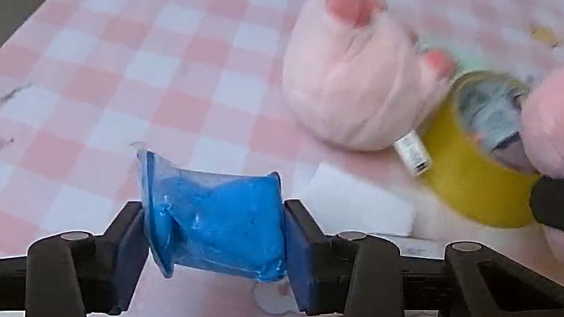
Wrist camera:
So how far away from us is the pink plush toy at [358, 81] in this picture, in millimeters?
241 millimeters
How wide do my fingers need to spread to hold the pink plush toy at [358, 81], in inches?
3.2 inches
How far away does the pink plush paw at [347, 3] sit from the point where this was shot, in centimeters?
23.9 centimeters
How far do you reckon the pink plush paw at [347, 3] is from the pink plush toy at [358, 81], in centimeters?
3.7 centimeters
